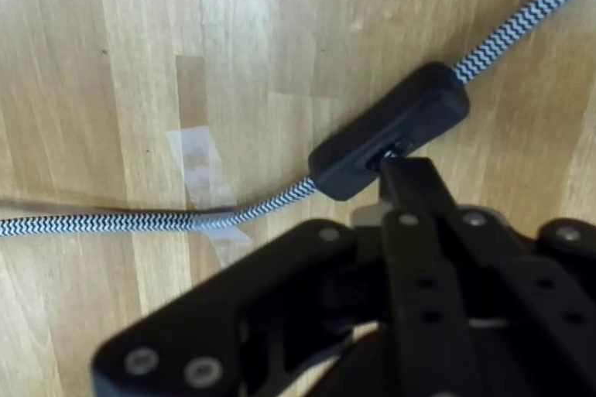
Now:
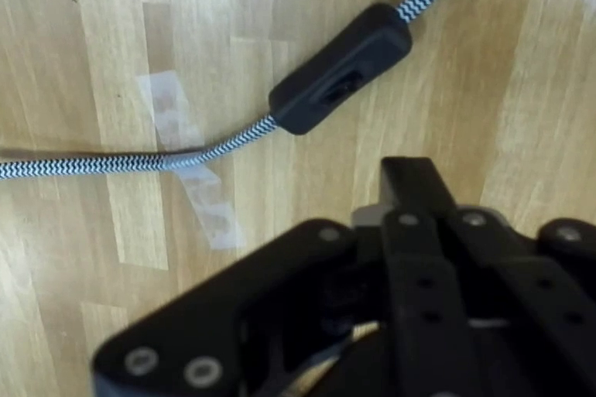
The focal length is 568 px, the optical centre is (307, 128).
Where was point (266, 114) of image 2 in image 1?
[305, 177]
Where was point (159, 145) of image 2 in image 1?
[189, 204]
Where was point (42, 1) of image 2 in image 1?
[71, 52]
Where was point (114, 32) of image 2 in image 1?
[145, 85]
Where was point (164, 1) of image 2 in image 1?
[198, 54]
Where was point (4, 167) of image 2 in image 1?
[25, 222]
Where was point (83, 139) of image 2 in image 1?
[108, 195]
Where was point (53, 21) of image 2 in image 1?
[81, 73]
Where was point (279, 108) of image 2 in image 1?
[321, 172]
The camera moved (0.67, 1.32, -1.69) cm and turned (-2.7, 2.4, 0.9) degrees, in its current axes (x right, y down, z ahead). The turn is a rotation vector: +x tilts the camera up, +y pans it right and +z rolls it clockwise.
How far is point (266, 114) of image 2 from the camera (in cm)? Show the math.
Match in image 1: (305, 177)
Lens distortion: small
With the camera's turn undone = (305, 177) rotated by (2.7, -2.4, -0.9) degrees = (282, 150)
Shift in y = 150 - 114 = 36 px
Pixels from centre = 150 - 128 = 22 px
Depth = (focal length * move down - pixels from centre * move ahead) / shift = (568 * 1.32 - 22 * (-1.69)) / 36 = (749.76 - (-37.18)) / 36 = 786.94 / 36 = 21.9 cm
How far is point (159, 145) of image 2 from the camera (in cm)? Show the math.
Match in image 1: (189, 204)
Lens distortion: small
With the camera's turn undone = (189, 204) rotated by (2.7, -2.4, -0.9) degrees = (166, 180)
Shift in y = 180 - 145 = 35 px
Pixels from centre = 180 - 128 = 52 px
Depth = (focal length * move down - pixels from centre * move ahead) / shift = (568 * 1.32 - 52 * (-1.69)) / 35 = (749.76 - (-87.88)) / 35 = 837.64 / 35 = 23.9 cm
